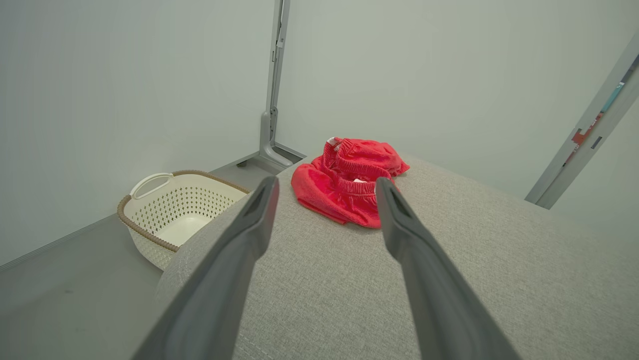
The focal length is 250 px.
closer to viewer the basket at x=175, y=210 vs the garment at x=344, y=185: The garment.
